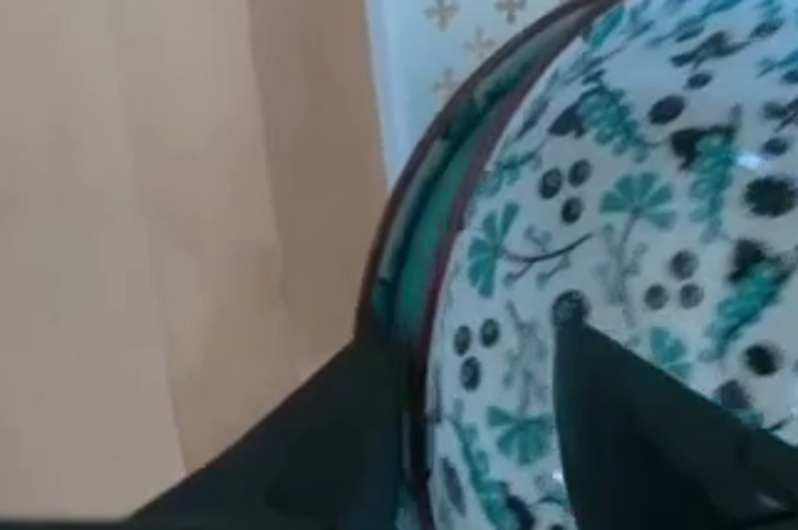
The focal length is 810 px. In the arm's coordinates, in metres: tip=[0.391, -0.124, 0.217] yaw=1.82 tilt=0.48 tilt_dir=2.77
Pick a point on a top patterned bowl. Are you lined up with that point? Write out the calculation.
Top patterned bowl: at (727, 241)
Spot straight below the gripper: (287, 307)
Error right in the picture ≈ 0.068 m
Error up in the picture ≈ 0.021 m
Picture right, in the arm's axes = (cos(yaw), sin(yaw)) = (cos(1.82), sin(1.82)) = (-0.247, 0.969)
Picture up, in the arm's axes = (-sin(yaw), cos(yaw)) = (-0.969, -0.247)
Move = error right × picture right + error up × picture up = 0.068 × (-0.247, 0.969) + 0.021 × (-0.969, -0.247) = (-0.037, 0.061) m
Target = tip + move = (0.391, -0.124) + (-0.037, 0.061) = (0.354, -0.063) m
Distance to move = √((-0.037)² + 0.061²) = 0.071 m
Lined up (within 0.02 m)? 0.071 ≥ 0.02, so no
